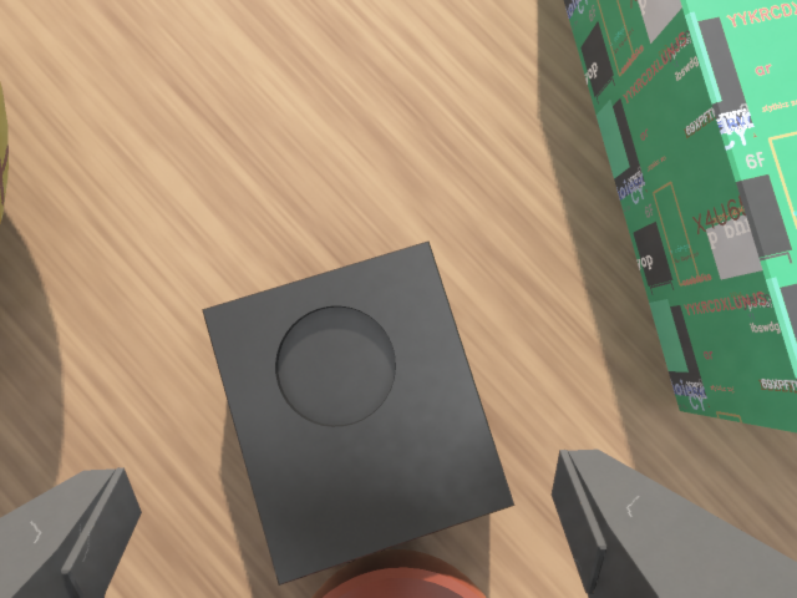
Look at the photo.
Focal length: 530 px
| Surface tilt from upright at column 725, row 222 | 0 deg |
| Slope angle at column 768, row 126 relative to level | 0 deg |
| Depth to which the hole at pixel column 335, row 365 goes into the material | 0.4 cm |
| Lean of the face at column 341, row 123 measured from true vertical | 90 deg |
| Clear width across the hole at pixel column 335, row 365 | 3.2 cm |
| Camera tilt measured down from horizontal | 84 deg |
